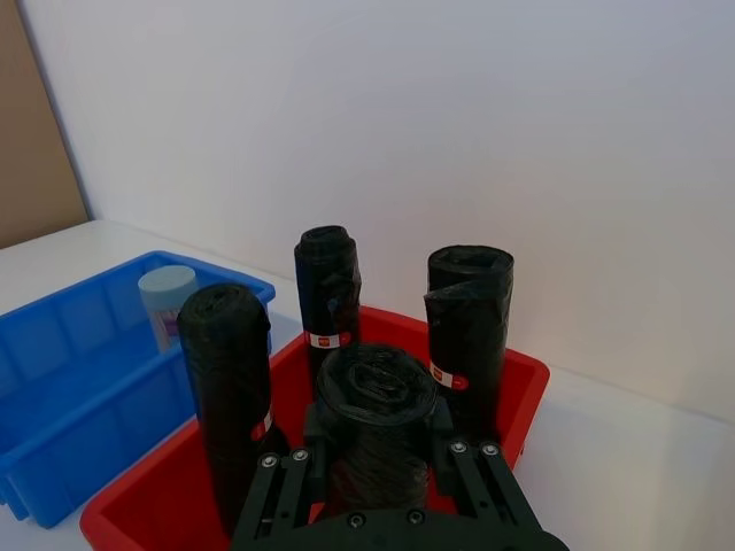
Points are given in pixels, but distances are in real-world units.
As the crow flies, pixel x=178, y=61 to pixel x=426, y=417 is 54.2 centimetres.
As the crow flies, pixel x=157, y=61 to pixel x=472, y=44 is 40.0 centimetres.
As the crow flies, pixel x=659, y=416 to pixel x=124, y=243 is 70.5 centimetres.
